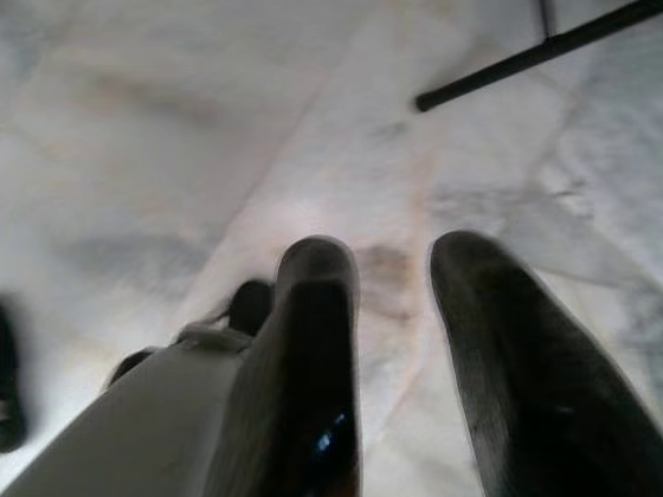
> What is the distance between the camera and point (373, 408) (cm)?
67.0 centimeters
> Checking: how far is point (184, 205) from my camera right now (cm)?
63.5 centimeters
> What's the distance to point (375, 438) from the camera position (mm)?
671 millimeters
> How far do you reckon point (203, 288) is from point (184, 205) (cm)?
11.3 centimeters
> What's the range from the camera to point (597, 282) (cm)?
70.3 centimeters
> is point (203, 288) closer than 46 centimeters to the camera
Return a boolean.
False
